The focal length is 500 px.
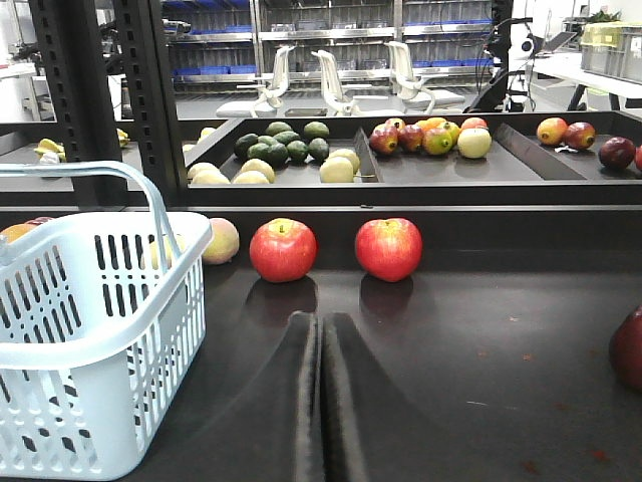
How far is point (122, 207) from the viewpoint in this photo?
875 millimetres

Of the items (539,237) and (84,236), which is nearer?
(84,236)

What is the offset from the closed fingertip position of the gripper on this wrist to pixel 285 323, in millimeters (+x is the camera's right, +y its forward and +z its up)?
(-42, 513, -93)

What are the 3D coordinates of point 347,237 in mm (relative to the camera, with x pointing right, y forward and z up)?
(48, 824, -17)

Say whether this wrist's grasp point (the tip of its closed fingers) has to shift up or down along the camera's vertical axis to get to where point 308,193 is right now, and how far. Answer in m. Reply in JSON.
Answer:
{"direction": "up", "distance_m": 0.093}

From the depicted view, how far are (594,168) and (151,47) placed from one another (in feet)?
3.321

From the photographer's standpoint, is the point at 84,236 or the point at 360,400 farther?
the point at 84,236

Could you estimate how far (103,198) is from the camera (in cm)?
89.6

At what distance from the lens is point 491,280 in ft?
2.362

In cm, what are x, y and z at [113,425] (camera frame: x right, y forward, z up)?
(-15.9, 39.1, -15.4)

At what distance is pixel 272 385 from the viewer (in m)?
0.083

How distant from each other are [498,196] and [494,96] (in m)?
1.623

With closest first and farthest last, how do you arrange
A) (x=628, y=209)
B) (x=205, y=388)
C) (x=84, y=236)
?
(x=205, y=388), (x=84, y=236), (x=628, y=209)

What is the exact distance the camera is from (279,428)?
70 mm

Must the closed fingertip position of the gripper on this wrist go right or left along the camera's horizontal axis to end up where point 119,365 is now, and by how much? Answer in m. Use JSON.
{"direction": "left", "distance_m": 0.149}

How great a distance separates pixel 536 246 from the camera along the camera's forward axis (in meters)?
0.805

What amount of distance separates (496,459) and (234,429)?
1.397ft

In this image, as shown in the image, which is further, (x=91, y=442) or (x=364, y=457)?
(x=91, y=442)

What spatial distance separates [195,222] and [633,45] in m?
2.162

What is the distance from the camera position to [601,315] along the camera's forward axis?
2.043 feet

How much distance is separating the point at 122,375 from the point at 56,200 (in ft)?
2.330

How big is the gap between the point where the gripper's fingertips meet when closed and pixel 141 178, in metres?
0.343

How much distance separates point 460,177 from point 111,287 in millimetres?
825

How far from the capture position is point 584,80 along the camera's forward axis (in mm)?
2215

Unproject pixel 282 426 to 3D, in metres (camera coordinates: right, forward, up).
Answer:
(-0.005, 0.071, -0.028)

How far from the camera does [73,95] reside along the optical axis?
0.820 m

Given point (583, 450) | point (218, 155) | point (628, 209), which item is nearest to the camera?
point (583, 450)
